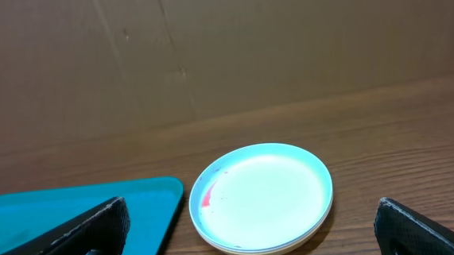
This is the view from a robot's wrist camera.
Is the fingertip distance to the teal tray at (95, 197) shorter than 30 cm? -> no
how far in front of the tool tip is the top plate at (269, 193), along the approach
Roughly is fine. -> roughly 20 cm
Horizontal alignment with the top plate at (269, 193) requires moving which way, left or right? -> right
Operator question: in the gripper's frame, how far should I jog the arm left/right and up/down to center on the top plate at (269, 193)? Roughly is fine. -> 2 cm right, 17 cm down
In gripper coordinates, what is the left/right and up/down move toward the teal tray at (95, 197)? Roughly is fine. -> 27 cm left, 24 cm down
